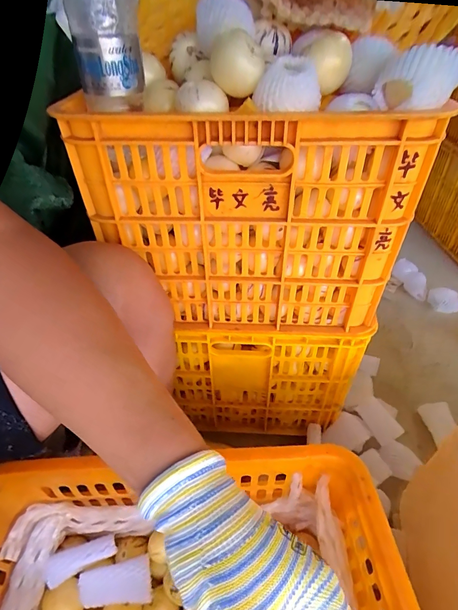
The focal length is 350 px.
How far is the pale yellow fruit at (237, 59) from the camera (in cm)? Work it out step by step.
Edges: (237, 28), (237, 98)
Real span ≈ 7.1 cm
Span in the image = 98 - 28 = 70 px
Distance from the camera = focal length · real span / span in the image = 350 · 7.1 / 70 = 35.5 cm
